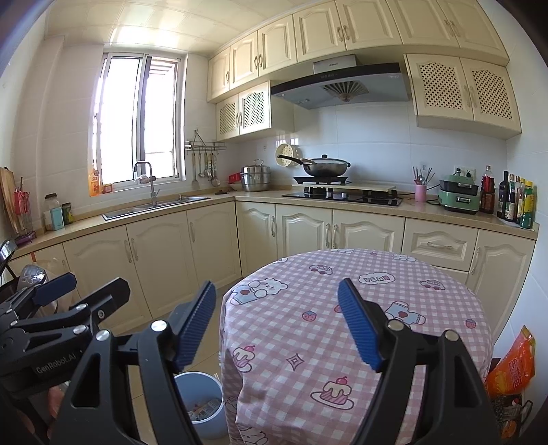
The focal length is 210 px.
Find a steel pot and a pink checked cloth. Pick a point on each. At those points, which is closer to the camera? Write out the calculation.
Steel pot: at (253, 176), depth ~ 183.5 cm
Pink checked cloth: at (297, 382), depth ~ 21.5 cm
Comparison: 21.5 < 183.5
Closer: pink checked cloth
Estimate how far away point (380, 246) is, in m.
0.988
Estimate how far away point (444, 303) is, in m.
0.315
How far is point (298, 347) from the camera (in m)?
0.278
